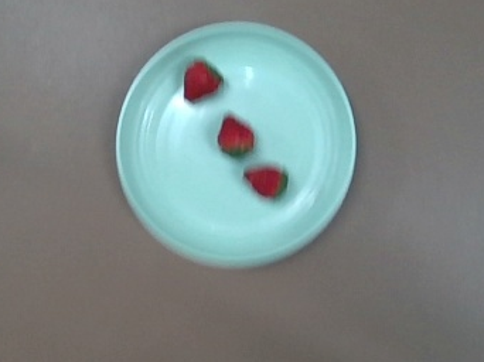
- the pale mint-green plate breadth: 19.8 cm.
